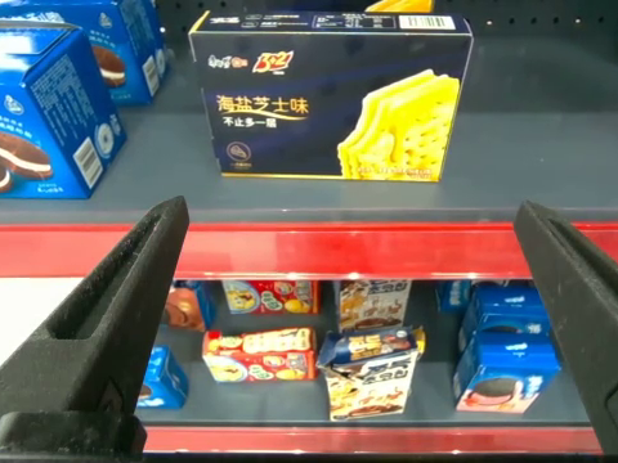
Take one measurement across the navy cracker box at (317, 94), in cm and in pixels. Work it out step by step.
Physical size ~ 16.3 cm
Edge pixels: (202, 92), (458, 98)
Apparent size = sqrt((458 - 202)**2 + (98 - 92)**2) = 256 px
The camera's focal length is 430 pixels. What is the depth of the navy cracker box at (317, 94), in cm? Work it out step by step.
Depth = focal length * physical size / apparent size = 430 * 16.3 / 256 = 27.4 cm
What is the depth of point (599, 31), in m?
0.496
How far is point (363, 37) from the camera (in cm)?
24.0
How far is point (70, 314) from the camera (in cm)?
8.4
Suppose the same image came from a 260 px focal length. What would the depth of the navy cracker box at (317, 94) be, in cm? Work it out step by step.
Depth = focal length * physical size / apparent size = 260 * 16.3 / 256 = 16.6 cm
